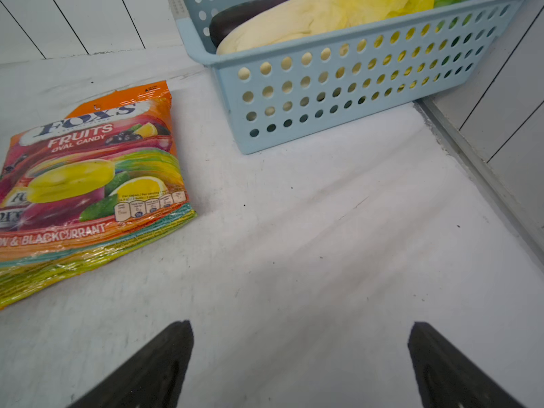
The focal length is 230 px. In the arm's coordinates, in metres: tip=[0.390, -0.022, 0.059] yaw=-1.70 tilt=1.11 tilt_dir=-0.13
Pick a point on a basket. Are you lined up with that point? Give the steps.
Basket: at (299, 87)
Spot straight below the gripper: (300, 348)
Offset right in the image ≈ -0.002 m
Offset up in the image ≈ 0.153 m
Image right, in the arm's axes = (cos(yaw), sin(yaw)) = (cos(-1.70), sin(-1.70)) = (-0.129, -0.992)
Image up, in the arm's axes = (-sin(yaw), cos(yaw)) = (0.992, -0.129)
Move = offset right · image right + offset up · image up = -0.002 · (-0.129, -0.992) + 0.153 · (0.992, -0.129) = (0.152, -0.018) m
Goal = tip + move = (0.390, -0.022) + (0.152, -0.018) = (0.542, -0.040) m
Distance to move = √(0.152² + (-0.018)²) = 0.153 m
Lined up (within 0.02 m)? 0.153 ≥ 0.02, so no
